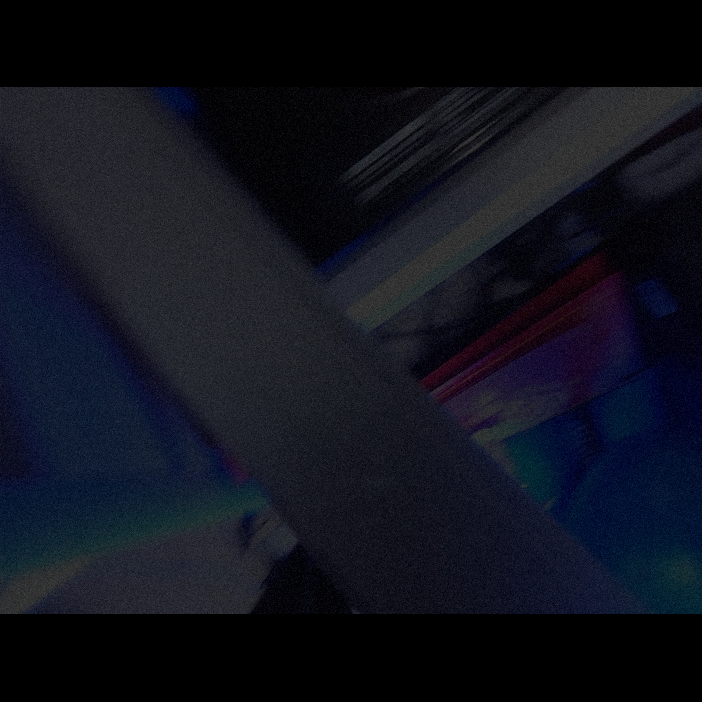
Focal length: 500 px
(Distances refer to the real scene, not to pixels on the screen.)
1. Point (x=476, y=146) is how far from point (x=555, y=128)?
7.4 centimeters
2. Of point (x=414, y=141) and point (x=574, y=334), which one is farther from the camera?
point (x=574, y=334)
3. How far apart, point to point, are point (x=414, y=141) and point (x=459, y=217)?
6.6 centimeters
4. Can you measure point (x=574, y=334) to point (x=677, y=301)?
15.4 centimeters
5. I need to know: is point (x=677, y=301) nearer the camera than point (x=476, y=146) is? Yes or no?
no
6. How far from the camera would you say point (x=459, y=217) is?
37.0 centimeters
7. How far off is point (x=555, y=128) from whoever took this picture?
36.1 centimeters
